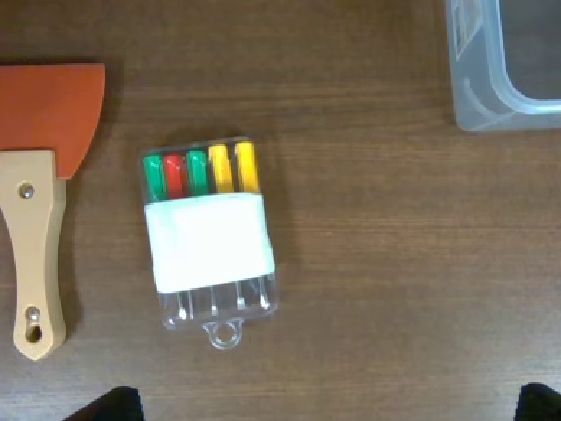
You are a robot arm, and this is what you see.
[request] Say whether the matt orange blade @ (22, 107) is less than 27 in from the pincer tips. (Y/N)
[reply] Y.
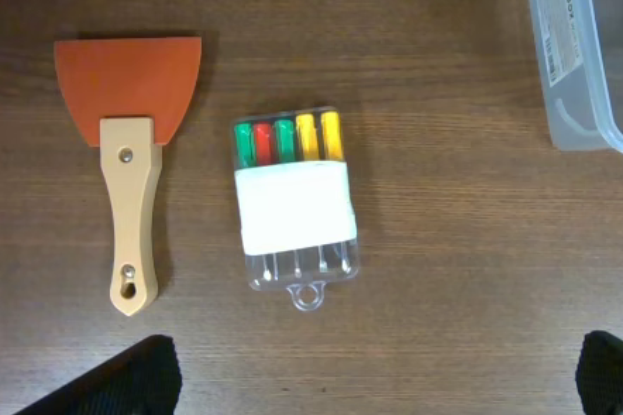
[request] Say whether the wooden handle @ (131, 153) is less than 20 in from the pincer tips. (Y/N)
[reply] Y.
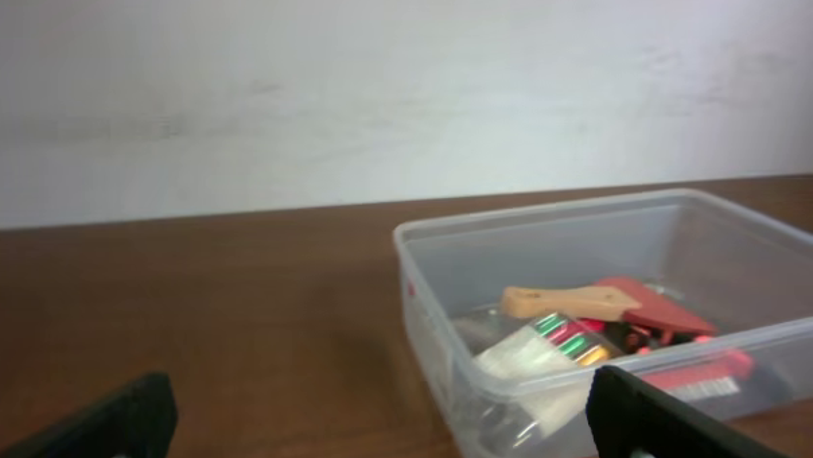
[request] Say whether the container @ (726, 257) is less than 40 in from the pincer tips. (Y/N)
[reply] Y.
